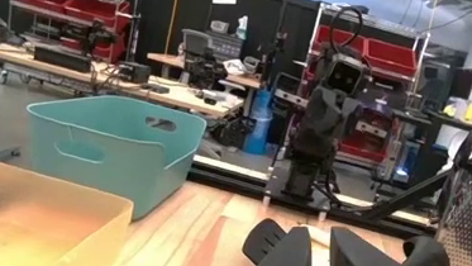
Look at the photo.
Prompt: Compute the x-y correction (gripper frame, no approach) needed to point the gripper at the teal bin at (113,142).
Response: Shift 8.6 inches left and 2.9 inches down.

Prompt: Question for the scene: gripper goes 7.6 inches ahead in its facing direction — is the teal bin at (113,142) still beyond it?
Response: Yep

